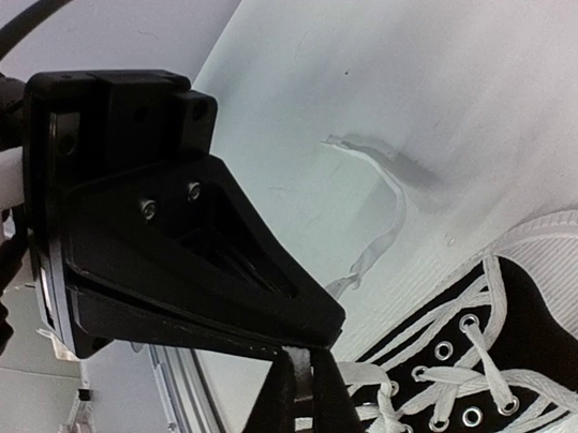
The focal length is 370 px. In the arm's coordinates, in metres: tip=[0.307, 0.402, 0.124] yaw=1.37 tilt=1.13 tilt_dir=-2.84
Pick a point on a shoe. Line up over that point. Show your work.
Shoe: at (543, 320)
Spot straight below the gripper: (433, 348)
Offset right in the image ~ 0.048 m
Offset up in the image ~ 0.005 m
Image right, in the arm's axes = (cos(yaw), sin(yaw)) = (cos(1.37), sin(1.37)) = (0.199, 0.980)
Image up, in the arm's axes = (-sin(yaw), cos(yaw)) = (-0.980, 0.199)
Move = offset right * image right + offset up * image up = 0.048 * (0.199, 0.980) + 0.005 * (-0.980, 0.199) = (0.005, 0.048) m
Goal = tip + move = (0.307, 0.402) + (0.005, 0.048) = (0.312, 0.450) m
Distance to move = sqrt(0.005**2 + 0.048**2) = 0.048 m
Lined up before moving (within 0.02 m)? 0.048 >= 0.02, so no
